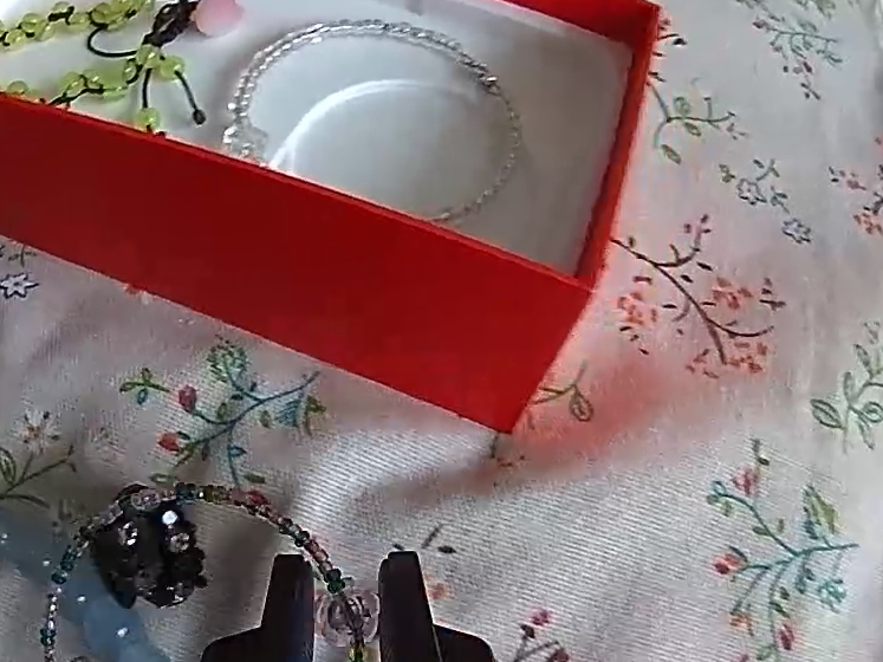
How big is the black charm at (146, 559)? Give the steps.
Actual size ≈ 2.4 cm
Opposite edges: (138, 485), (151, 604)
Apparent size = √((151 − 138)² + (604 − 485)²) = 120 px
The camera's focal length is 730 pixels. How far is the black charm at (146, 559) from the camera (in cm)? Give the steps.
Depth = focal length × actual size / apparent size = 730 × 2.4 / 120 = 14.6 cm
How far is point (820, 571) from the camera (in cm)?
13.7
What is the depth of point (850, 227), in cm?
18.0
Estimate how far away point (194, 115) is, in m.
0.144
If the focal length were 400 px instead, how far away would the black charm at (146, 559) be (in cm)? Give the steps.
Depth = focal length × actual size / apparent size = 400 × 2.4 / 120 = 8.0 cm
